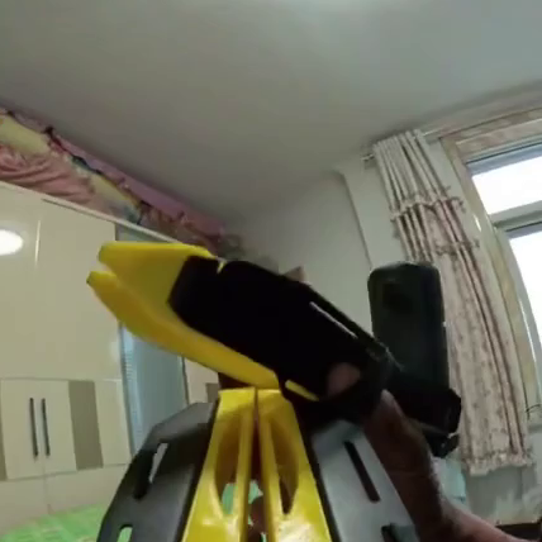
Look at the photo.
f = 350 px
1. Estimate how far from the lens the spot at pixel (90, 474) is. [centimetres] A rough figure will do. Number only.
172
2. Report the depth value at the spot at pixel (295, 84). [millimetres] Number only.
2904
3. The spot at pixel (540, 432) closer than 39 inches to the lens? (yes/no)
No.
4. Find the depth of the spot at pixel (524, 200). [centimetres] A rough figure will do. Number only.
310
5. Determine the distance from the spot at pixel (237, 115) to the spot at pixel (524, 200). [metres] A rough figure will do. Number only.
2.76
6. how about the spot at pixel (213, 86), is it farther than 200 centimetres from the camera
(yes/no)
Yes.
